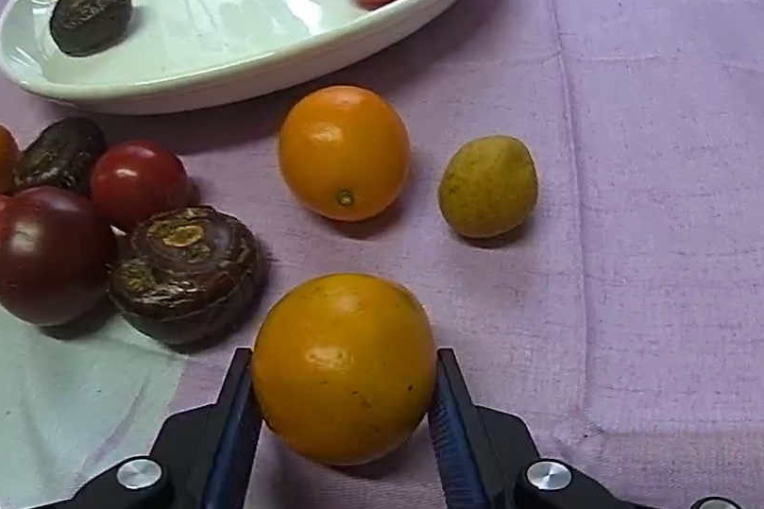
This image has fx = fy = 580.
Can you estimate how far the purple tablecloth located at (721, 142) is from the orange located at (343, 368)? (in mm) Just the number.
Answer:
142
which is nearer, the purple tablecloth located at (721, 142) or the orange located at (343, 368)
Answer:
orange
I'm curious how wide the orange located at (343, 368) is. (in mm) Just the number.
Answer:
34
